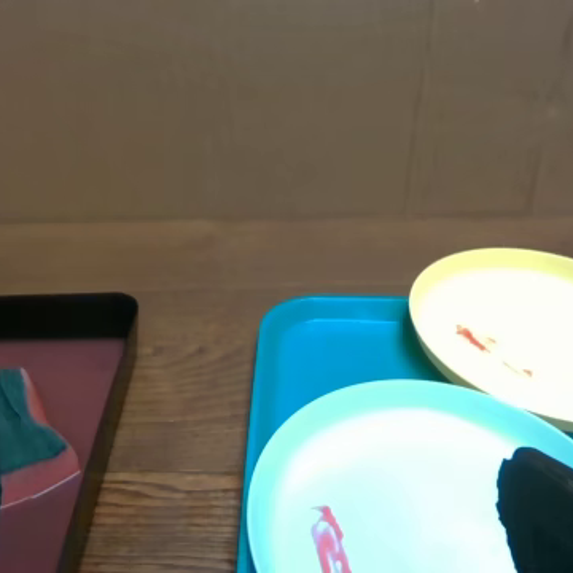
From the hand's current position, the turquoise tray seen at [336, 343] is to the right.
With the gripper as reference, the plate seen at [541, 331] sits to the right.
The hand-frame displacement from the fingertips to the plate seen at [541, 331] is 21.7 cm right, 12.7 cm down and 26.2 cm forward.
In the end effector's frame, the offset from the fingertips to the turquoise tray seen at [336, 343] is 6.4 cm right, 13.9 cm down and 26.6 cm forward.
